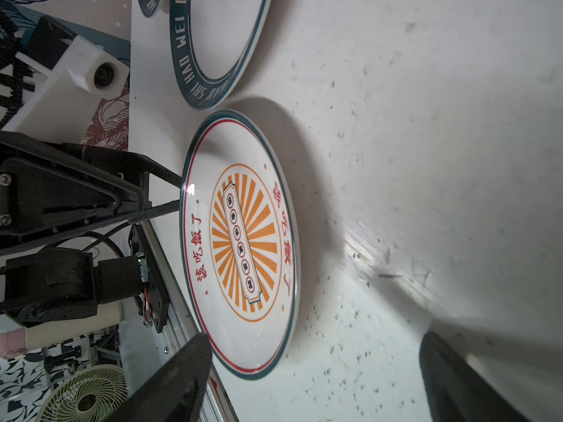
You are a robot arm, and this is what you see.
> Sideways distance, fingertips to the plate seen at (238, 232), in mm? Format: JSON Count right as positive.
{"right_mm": -57}
